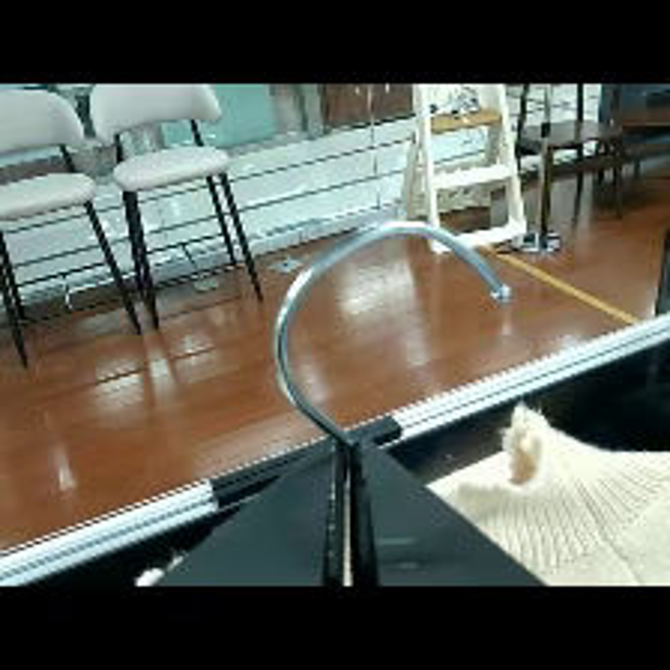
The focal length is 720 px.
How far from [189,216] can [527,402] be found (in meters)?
2.358

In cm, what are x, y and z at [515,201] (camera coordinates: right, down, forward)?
(87.1, -64.9, 321.5)

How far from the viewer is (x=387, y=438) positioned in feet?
3.287

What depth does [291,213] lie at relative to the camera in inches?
135.26

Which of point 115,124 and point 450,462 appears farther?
point 115,124

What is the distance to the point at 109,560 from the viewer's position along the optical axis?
881 mm

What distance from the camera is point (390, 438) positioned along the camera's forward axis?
1.004 meters

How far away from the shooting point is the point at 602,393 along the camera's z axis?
1.166m

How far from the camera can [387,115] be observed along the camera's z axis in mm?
3584

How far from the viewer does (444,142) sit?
341.1 cm

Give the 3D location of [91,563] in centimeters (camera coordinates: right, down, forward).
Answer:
(-28.1, 26.6, 87.2)

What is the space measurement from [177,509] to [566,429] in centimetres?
60.5

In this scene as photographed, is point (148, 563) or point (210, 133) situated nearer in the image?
point (148, 563)

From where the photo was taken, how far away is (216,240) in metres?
3.220

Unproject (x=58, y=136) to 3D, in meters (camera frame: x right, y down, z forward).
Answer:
(-0.951, -0.759, 2.583)

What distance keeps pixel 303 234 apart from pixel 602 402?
2.393m

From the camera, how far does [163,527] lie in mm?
904

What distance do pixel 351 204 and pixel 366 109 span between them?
490mm

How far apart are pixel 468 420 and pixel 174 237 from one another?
236.1 centimetres

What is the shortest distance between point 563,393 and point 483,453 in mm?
179
